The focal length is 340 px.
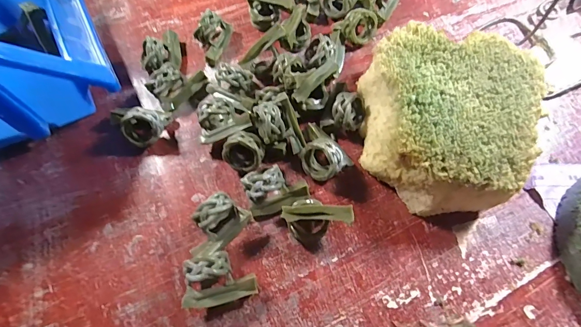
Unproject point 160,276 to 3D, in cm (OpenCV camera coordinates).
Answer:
(-7.4, 6.5, 19.5)

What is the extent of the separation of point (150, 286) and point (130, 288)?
0.011 meters

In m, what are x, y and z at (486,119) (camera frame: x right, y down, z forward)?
(0.109, -0.025, 0.189)

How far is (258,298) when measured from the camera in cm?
18.9

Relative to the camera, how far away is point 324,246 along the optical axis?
7.94 inches

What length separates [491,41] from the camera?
21.1 centimetres

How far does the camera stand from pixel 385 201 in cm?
21.3

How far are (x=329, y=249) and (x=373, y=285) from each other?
3.1cm

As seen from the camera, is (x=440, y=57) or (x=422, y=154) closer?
(x=422, y=154)

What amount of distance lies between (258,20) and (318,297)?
0.204 metres

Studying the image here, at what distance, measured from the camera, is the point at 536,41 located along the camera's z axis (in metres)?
0.261

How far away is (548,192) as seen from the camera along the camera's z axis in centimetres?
21.1

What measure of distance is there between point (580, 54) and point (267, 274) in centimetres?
28.4

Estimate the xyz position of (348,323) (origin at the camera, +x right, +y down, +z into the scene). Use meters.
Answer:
(0.031, 0.086, 0.184)

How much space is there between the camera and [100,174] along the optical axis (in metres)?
0.221

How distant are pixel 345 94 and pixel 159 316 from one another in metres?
0.170

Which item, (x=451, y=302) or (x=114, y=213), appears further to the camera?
(x=114, y=213)

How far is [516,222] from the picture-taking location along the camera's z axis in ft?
0.677

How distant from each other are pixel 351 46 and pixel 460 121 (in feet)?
0.366

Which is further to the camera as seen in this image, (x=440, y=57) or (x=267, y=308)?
(x=440, y=57)

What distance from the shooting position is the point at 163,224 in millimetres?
207
